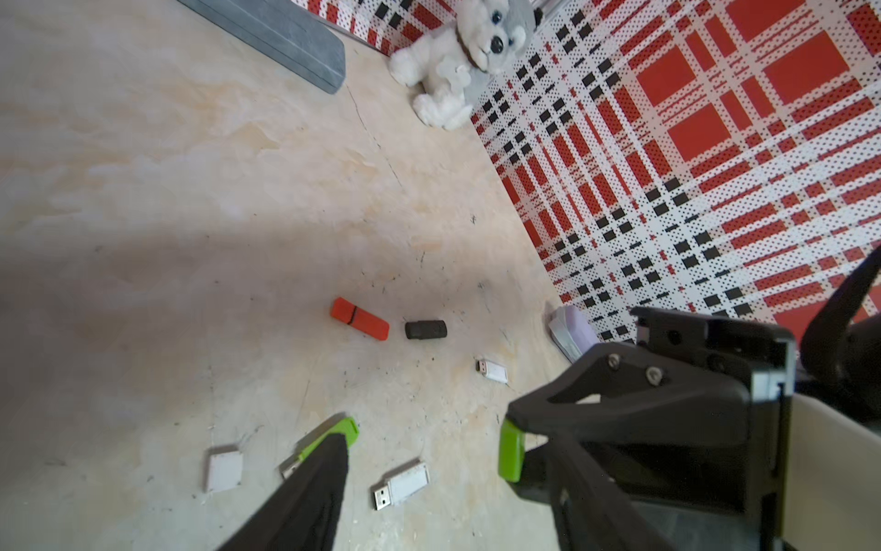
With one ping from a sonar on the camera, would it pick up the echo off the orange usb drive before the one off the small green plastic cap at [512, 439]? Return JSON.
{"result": "no"}
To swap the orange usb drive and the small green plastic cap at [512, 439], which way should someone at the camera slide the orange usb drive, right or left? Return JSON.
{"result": "right"}
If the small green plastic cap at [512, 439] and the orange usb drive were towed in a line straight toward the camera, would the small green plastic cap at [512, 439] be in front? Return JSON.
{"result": "yes"}
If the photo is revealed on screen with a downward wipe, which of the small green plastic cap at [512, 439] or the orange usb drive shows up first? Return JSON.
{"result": "the orange usb drive"}
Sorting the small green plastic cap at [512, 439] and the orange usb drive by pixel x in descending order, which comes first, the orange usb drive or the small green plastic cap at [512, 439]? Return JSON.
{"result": "the small green plastic cap"}
